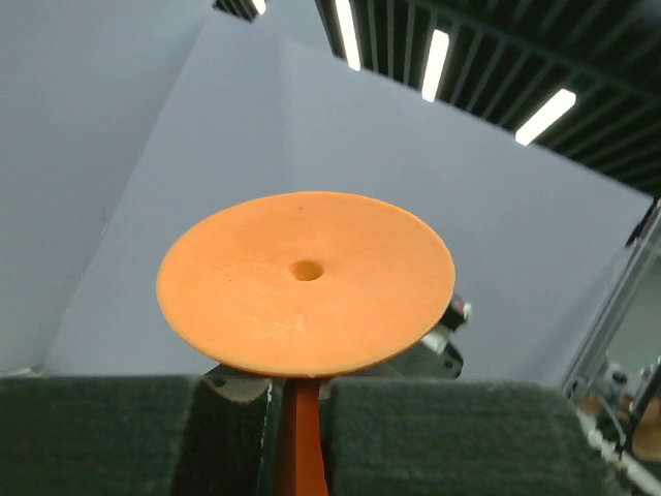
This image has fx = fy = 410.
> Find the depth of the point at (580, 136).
317.9 centimetres
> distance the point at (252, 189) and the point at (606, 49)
236.8 centimetres
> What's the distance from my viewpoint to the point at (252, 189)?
87.5 centimetres
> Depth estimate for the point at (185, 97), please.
90.7 centimetres
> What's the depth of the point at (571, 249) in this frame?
75.8 centimetres
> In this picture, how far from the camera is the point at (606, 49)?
221.2 centimetres
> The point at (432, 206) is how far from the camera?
80.1 centimetres
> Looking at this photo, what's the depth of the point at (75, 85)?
71.3 centimetres
